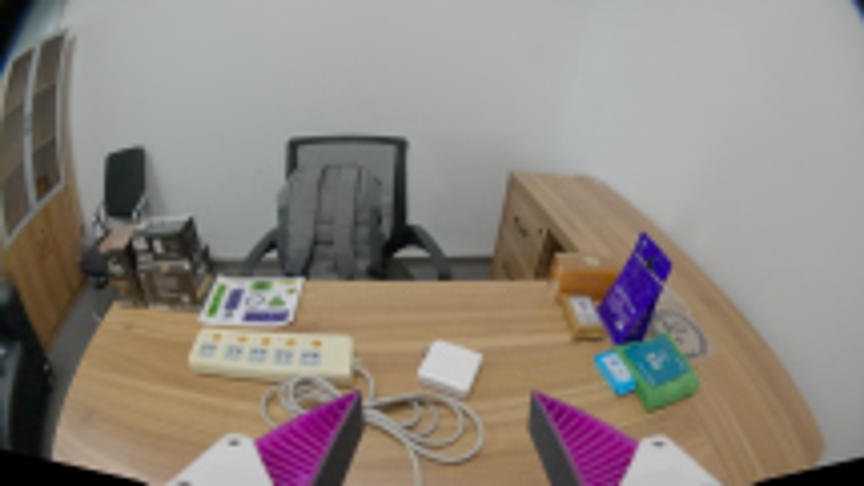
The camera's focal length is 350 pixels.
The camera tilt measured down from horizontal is 30 deg.
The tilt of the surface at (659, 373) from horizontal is 4 deg.
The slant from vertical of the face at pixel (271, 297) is 89 deg.
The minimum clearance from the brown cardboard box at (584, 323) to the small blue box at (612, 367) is 0.048 m.
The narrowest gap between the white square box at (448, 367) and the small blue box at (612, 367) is 0.202 m.
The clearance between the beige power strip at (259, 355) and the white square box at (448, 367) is 0.094 m.
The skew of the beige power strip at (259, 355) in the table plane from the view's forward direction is 81 deg.
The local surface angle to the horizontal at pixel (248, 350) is 2 deg.
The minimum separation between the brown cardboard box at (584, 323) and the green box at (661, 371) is 0.056 m.
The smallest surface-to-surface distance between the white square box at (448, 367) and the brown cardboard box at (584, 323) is 0.190 m.
